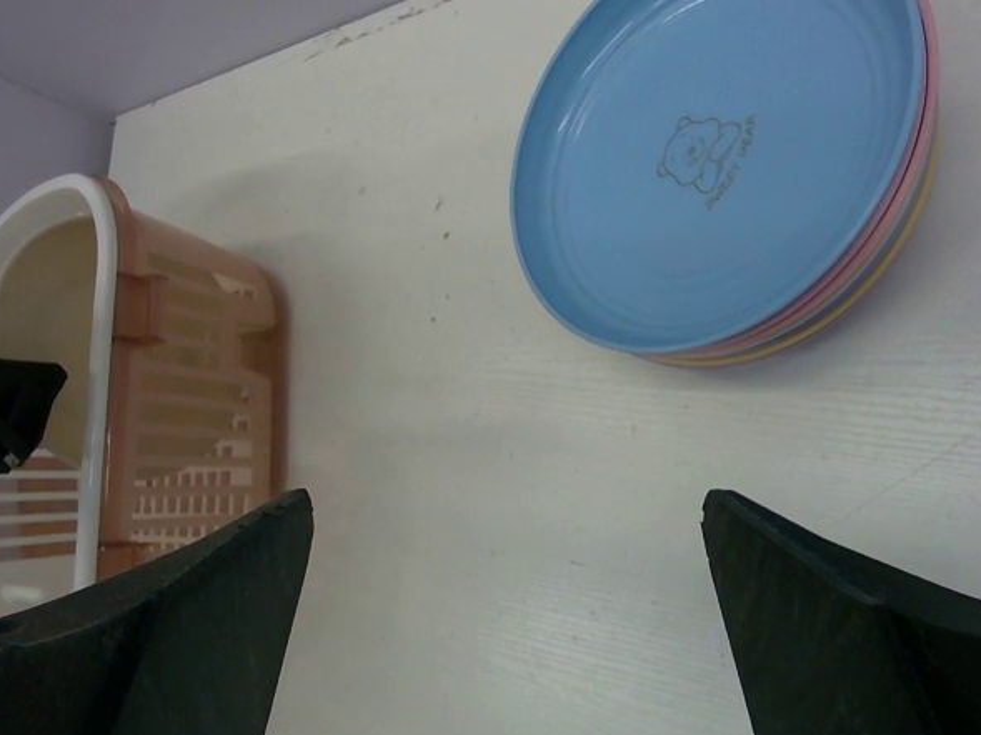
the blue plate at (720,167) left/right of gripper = right
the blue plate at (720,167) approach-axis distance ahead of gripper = 20.0 centimetres
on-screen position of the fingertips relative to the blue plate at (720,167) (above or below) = below
